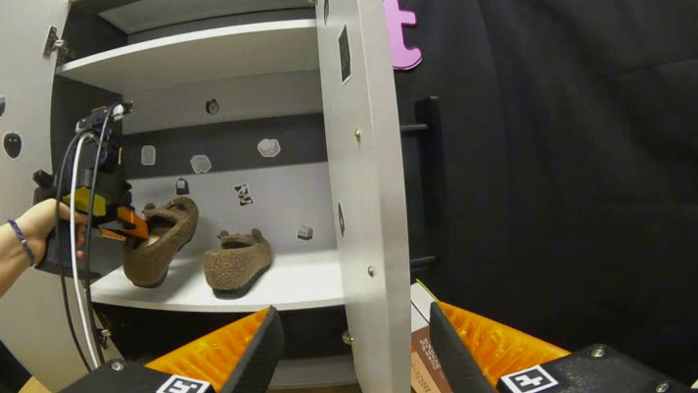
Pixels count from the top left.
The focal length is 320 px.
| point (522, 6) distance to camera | 78.2 cm |
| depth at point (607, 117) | 61.7 cm |
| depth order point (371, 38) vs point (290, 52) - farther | point (290, 52) |
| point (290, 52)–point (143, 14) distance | 40.5 cm |
